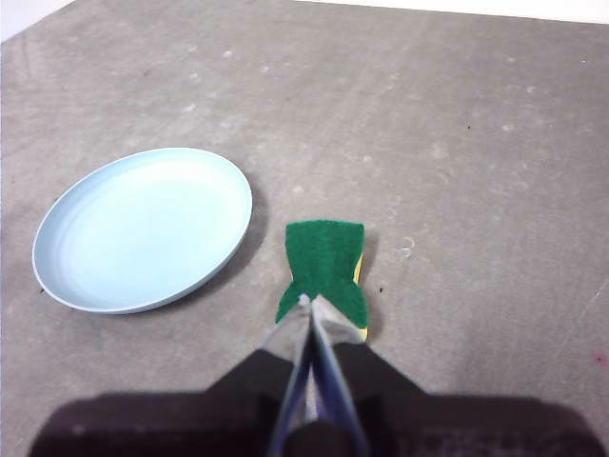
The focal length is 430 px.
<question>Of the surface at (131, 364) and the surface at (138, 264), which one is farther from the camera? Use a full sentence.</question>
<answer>Of the surface at (138, 264) and the surface at (131, 364), the more remote from the camera is the surface at (138, 264).</answer>
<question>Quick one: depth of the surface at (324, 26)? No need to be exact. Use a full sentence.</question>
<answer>The surface at (324, 26) has a depth from the camera of 68 cm.</answer>
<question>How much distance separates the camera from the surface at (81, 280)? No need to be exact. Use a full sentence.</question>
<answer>The depth of the surface at (81, 280) is 38 cm.</answer>
